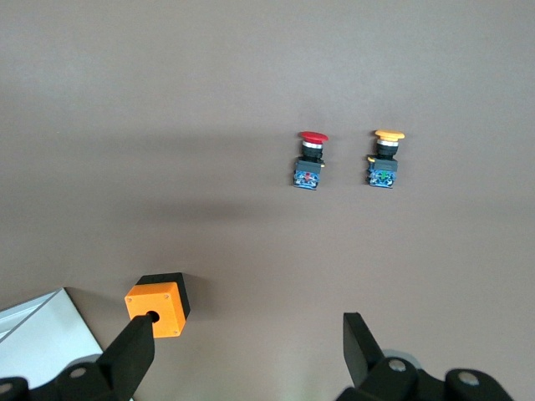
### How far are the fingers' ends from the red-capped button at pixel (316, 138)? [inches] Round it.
The gap between the jaw tips and the red-capped button at pixel (316, 138) is about 12 inches.

